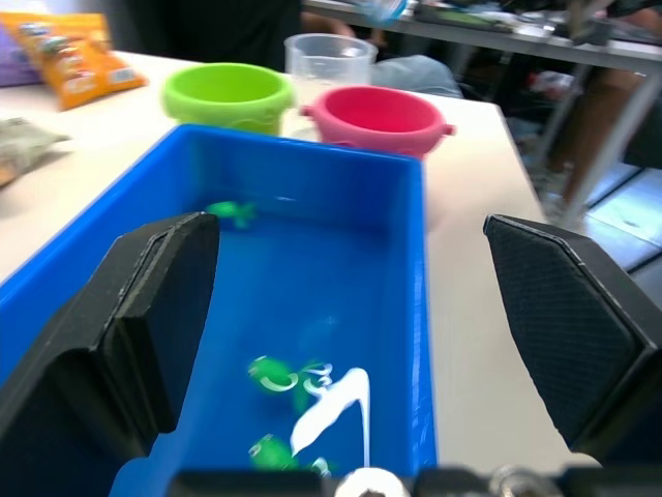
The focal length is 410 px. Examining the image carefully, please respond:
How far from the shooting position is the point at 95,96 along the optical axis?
548 millimetres

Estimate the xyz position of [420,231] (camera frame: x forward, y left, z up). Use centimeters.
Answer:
(24.0, -5.4, 0.8)

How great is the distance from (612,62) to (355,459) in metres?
1.26

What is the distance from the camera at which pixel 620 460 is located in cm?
6.2

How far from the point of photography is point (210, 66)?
0.41m

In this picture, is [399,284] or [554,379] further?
[399,284]

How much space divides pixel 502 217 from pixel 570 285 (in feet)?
0.10

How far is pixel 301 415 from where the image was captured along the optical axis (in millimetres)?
205

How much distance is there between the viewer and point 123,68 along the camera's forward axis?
1.888ft

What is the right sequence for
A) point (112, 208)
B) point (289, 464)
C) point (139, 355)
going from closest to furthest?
1. point (139, 355)
2. point (289, 464)
3. point (112, 208)

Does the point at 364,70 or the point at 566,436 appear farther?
the point at 364,70

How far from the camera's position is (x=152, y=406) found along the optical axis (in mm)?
67

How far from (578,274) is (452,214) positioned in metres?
0.34

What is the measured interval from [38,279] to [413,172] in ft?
0.77

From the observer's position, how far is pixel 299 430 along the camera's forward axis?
20.0 cm

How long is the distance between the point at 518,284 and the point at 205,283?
66 millimetres

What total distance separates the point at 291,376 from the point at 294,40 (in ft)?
1.29

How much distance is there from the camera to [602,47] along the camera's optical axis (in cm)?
103.6

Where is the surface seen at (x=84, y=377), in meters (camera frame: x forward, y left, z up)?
(0.056, 0.034, -0.018)

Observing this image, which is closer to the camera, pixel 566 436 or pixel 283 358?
pixel 566 436

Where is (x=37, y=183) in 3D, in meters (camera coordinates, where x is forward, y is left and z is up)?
(0.382, 0.275, 0.058)

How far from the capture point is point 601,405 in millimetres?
62

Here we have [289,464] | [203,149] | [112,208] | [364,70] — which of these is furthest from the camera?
[364,70]
